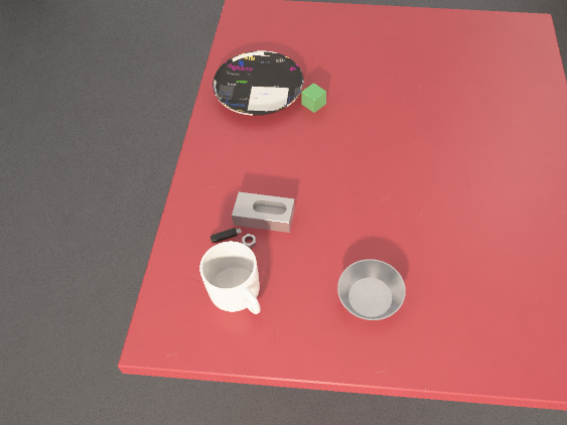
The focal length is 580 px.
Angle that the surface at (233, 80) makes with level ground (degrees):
1
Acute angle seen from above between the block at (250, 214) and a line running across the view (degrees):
11
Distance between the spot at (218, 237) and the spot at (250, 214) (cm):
5.9
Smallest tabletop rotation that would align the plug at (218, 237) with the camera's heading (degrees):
76
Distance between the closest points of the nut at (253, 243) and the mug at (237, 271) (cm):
3.1
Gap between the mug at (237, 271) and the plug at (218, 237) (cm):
4.7
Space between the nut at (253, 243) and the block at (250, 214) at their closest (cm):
1.7
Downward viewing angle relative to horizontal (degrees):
55
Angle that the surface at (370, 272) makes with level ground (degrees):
58
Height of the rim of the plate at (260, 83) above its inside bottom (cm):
1.4
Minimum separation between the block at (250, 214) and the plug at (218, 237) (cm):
0.6
